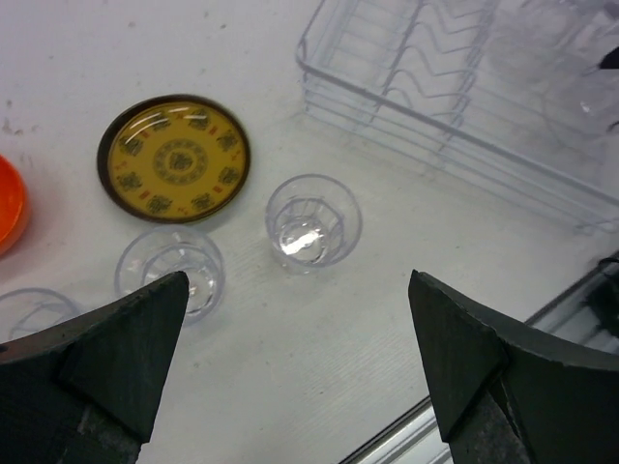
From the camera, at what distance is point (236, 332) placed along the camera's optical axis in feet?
1.219

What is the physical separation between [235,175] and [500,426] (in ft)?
1.168

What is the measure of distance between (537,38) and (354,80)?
0.291 metres

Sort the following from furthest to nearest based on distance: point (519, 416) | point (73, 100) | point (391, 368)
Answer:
point (73, 100) → point (391, 368) → point (519, 416)

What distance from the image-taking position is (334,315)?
389 millimetres

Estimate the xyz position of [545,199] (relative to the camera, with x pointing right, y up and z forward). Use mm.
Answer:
(284, 44, 463)

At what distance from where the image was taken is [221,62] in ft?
1.488

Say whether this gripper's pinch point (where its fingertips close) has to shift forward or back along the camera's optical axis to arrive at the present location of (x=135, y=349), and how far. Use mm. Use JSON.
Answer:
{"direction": "back", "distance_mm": 43}

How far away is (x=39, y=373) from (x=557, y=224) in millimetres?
520

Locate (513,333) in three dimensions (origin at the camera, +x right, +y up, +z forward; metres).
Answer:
(0.046, -0.023, 0.086)

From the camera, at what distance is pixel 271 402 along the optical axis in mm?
358

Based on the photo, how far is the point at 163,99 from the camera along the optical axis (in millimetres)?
407

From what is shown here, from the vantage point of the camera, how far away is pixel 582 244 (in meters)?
0.452

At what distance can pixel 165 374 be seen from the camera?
0.419ft

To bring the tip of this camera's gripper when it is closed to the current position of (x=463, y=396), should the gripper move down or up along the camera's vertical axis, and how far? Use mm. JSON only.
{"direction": "down", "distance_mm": 17}

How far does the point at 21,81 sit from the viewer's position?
41.3cm

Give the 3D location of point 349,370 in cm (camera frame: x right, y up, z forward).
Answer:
(3.4, -13.5, 37.6)

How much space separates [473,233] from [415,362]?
16.3 centimetres

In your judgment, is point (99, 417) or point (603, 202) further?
point (603, 202)

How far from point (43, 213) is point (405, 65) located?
45.6cm

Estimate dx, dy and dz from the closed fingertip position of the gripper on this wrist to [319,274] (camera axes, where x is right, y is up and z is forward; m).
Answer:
(0.012, -0.017, 0.251)

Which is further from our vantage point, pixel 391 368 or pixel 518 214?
pixel 518 214

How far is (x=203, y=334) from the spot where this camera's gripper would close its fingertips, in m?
0.252

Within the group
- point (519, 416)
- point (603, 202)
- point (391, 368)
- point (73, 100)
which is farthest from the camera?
point (603, 202)

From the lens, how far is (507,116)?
0.490 meters

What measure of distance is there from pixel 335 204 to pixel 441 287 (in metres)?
0.307

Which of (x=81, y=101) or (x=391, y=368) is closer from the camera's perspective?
(x=391, y=368)
